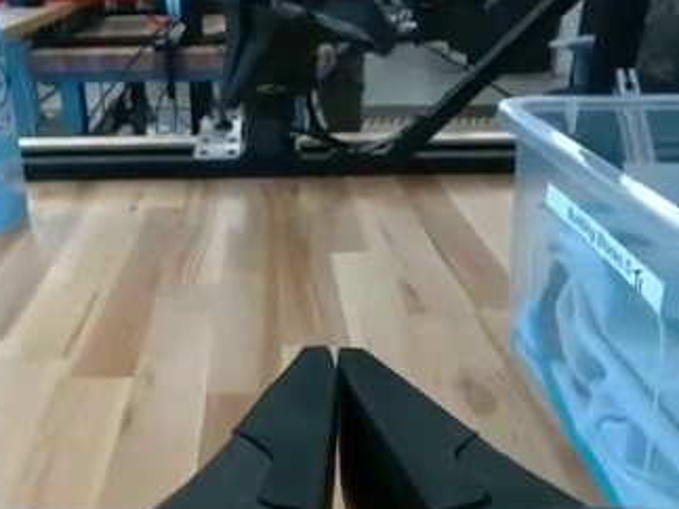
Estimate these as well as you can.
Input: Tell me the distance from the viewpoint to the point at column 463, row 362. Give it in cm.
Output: 42.3
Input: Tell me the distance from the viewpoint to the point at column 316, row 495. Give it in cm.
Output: 6.1
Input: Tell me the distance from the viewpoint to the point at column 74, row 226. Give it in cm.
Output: 60.4
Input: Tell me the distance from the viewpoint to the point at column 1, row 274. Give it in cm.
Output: 51.3
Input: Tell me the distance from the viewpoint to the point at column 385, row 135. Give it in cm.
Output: 80.2
